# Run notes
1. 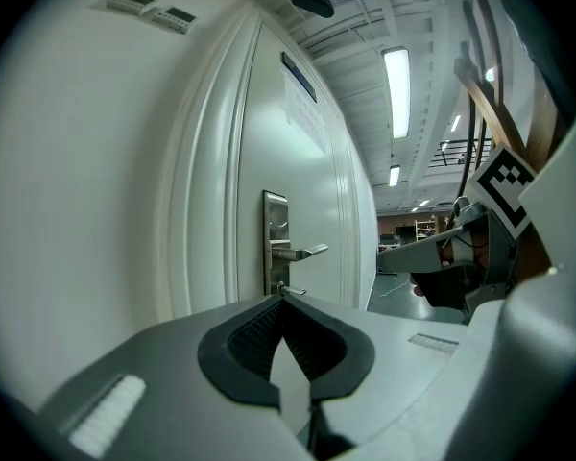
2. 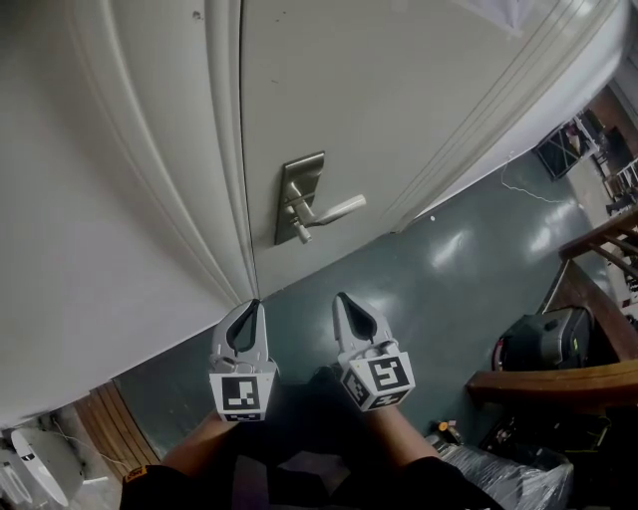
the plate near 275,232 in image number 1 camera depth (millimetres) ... 284
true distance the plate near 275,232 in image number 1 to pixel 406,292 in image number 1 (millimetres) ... 2807
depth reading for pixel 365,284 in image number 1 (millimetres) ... 1451
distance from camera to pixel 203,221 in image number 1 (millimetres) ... 167
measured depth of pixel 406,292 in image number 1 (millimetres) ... 1957
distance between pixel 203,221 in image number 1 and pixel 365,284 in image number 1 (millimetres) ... 1712
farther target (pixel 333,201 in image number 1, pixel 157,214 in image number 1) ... pixel 333,201 in image number 1
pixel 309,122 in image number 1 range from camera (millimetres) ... 479
